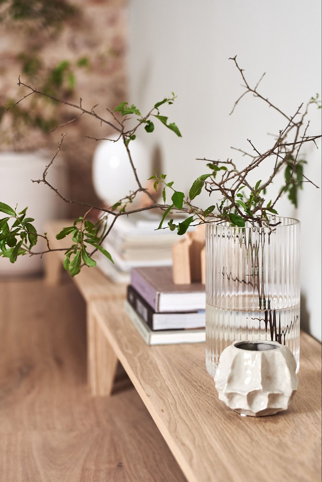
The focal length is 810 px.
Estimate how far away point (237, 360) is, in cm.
120.2
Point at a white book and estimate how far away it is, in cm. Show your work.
Pixel: (163, 334)
Edges: (126, 312), (204, 341)
Span in the image = sqrt((204 - 126)^2 + (341 - 312)^2) = 83 px
True span ≈ 15.7 cm
Depth = focal length * true span / span in the image = 810 * 15.7 / 83 = 153.2 cm
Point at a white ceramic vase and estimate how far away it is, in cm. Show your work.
Pixel: (257, 377)
Edges: (215, 375), (297, 379)
Span in the image = sqrt((297 - 215)^2 + (379 - 375)^2) = 82 px
True span ≈ 12.2 cm
Depth = focal length * true span / span in the image = 810 * 12.2 / 82 = 120.5 cm
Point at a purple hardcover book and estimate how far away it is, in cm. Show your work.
Pixel: (166, 290)
Edges: (131, 275), (205, 305)
Span in the image = sqrt((205 - 131)^2 + (305 - 275)^2) = 80 px
True span ≈ 15.4 cm
Depth = focal length * true span / span in the image = 810 * 15.4 / 80 = 155.9 cm
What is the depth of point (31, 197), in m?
3.125
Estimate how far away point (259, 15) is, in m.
1.661
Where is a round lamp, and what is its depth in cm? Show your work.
Pixel: (118, 169)
Edges: (99, 198), (139, 139)
Span in the image = sqrt((139 - 99)^2 + (198 - 139)^2) = 71 px
True span ≈ 22.8 cm
Depth = focal length * true span / span in the image = 810 * 22.8 / 71 = 260.1 cm
